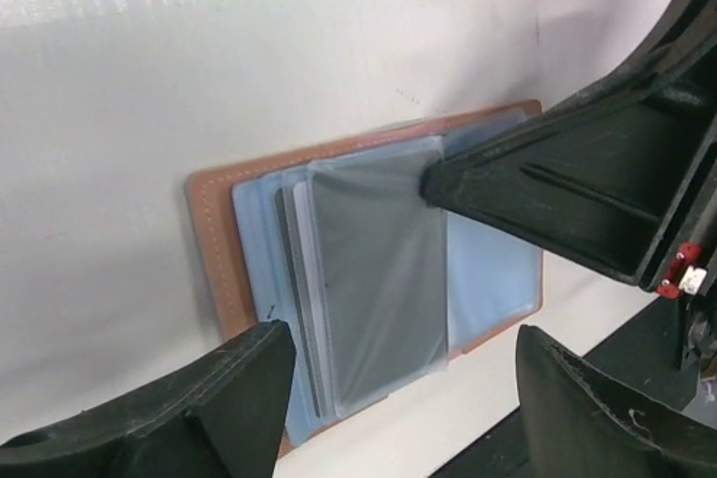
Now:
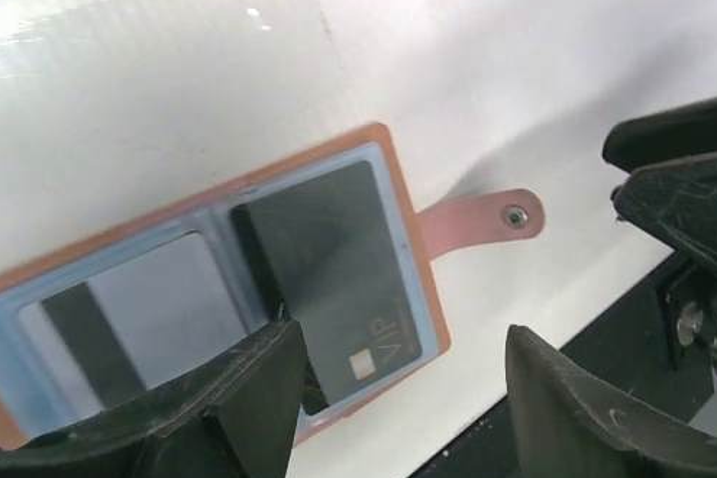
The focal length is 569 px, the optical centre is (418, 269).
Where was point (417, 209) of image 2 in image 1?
hidden
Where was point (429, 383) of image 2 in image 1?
hidden
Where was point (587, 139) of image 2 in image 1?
hidden
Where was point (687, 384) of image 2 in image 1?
[679, 380]
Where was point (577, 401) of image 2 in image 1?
on the gripper
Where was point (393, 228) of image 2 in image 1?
hidden
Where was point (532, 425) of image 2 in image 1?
on the gripper
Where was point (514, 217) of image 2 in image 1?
hidden
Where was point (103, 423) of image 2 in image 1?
on the gripper
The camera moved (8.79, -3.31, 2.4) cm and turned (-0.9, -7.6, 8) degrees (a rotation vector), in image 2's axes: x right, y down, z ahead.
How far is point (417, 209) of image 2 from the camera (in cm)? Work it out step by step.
Match in image 1: hidden, so can't triangulate
Estimated depth ≈ 23.5 cm
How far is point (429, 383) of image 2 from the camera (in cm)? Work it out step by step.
Match in image 1: hidden, so can't triangulate
Estimated depth ≈ 25.9 cm
